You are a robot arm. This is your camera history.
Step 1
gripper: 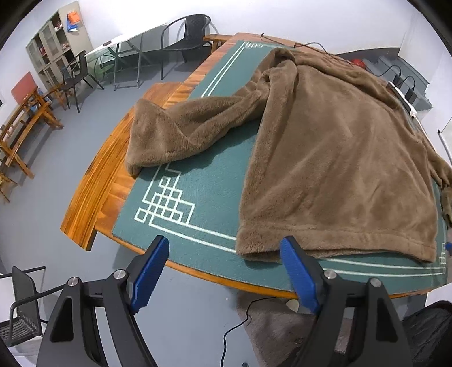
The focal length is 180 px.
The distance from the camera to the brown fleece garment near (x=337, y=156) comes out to 222 millimeters.
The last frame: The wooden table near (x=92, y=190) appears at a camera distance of 465 millimeters.
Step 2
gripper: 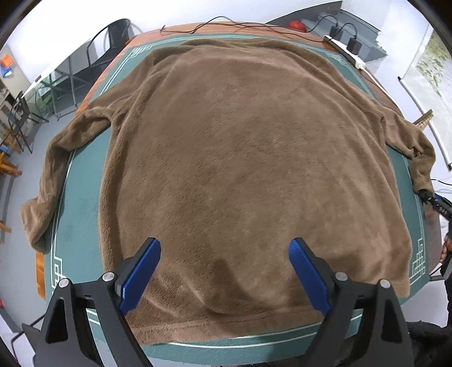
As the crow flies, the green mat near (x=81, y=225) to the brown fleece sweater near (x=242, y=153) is 265 millimeters.
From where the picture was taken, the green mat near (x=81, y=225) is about 199 millimeters away.
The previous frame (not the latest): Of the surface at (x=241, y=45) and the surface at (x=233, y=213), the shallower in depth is the surface at (x=233, y=213).
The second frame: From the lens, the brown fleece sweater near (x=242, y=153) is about 227 millimeters away.
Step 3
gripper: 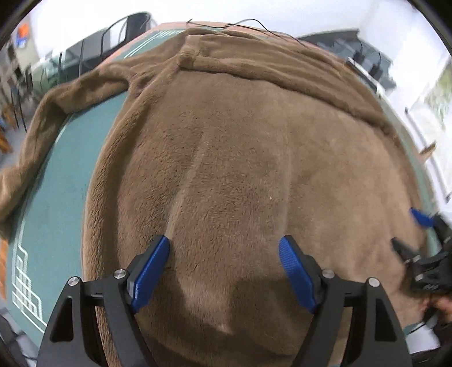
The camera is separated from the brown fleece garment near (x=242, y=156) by 155 millimeters.
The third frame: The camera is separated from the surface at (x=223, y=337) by 87 millimeters.
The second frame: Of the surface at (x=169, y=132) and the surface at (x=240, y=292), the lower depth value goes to the surface at (x=240, y=292).
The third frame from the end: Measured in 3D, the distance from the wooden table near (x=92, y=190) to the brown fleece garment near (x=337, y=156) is 655 millimeters.
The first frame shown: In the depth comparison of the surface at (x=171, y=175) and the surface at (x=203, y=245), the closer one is the surface at (x=203, y=245).
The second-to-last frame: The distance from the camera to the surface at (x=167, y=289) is 160 millimeters.
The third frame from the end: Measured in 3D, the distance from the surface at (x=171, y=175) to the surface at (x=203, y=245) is 103 millimeters.
